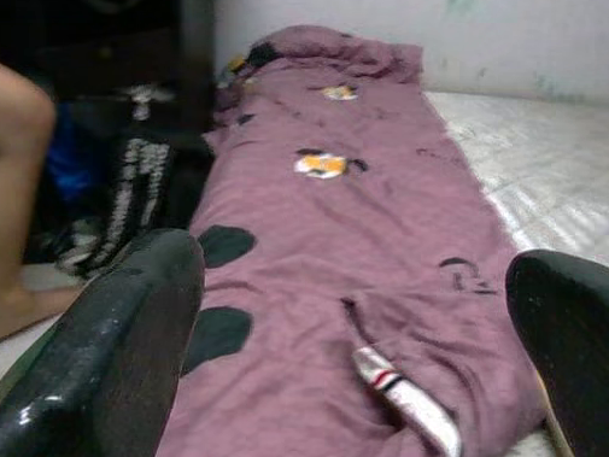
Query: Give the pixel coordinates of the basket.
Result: I don't see the basket anywhere in the frame.
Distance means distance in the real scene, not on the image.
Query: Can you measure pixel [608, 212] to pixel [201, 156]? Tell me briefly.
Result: That's roughly 0.813 meters.
